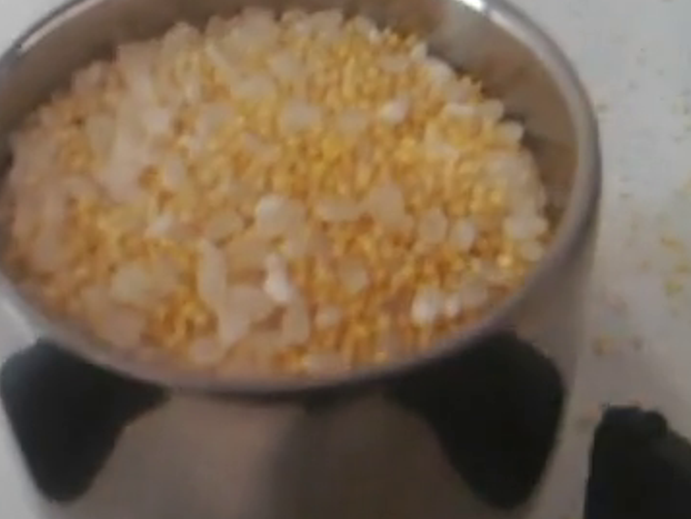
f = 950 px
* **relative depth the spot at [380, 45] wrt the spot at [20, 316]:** 4 cm
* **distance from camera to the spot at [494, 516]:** 11 cm
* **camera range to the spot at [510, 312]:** 9 cm
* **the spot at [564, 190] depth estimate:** 10 cm
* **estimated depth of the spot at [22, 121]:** 11 cm
